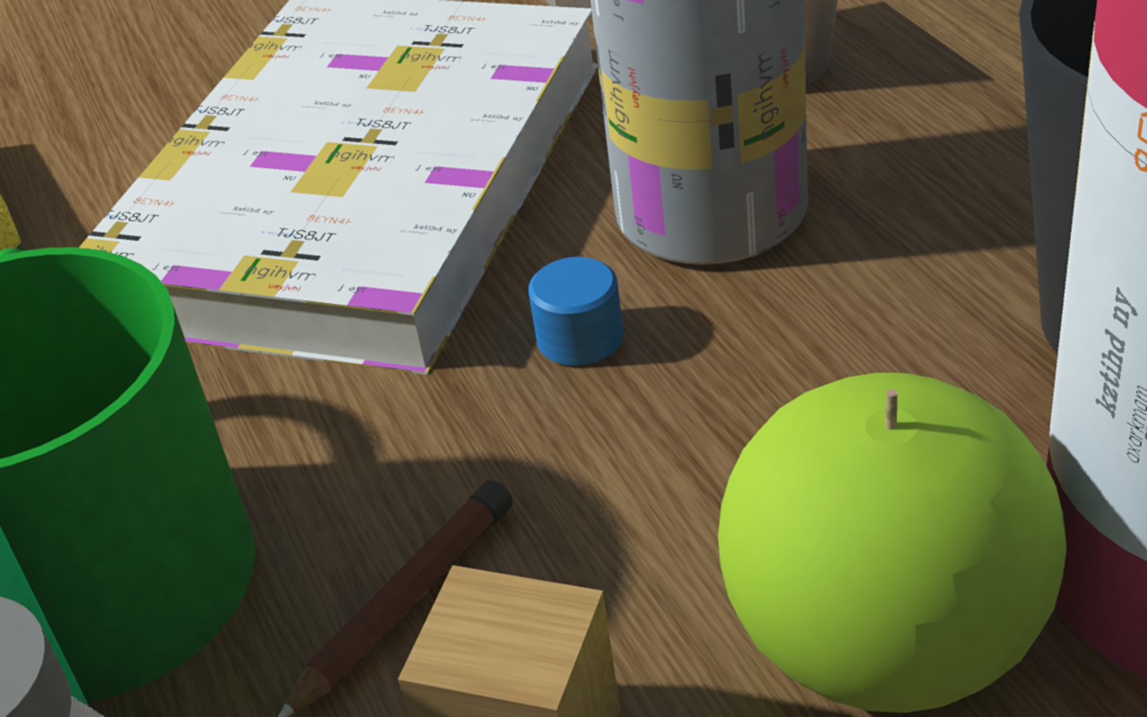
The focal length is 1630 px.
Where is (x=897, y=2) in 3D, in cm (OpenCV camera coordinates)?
(39.8, -43.8, 200.3)

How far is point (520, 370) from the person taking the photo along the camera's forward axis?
1.683ft

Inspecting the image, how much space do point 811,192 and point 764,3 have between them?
102 millimetres

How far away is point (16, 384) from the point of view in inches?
18.23

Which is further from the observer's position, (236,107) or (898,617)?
(236,107)

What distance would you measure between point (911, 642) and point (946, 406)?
5.5 cm

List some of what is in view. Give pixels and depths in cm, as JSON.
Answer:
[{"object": "cylinder", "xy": [576, 311], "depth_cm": 49.6}, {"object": "block", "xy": [512, 651], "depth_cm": 37.0}]

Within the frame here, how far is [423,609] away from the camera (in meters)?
0.443

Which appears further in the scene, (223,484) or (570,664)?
(223,484)

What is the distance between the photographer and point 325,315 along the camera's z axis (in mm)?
515

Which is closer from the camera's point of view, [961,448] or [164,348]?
[961,448]

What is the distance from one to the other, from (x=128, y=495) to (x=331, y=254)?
14.8 centimetres

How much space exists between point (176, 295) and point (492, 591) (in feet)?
0.651

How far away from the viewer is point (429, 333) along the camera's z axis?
518 millimetres

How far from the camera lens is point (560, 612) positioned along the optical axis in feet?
1.237

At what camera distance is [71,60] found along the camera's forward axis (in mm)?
699

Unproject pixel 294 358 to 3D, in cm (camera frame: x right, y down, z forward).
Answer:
(-9.1, 0.0, 53.0)

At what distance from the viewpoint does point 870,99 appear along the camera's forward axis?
0.607 m
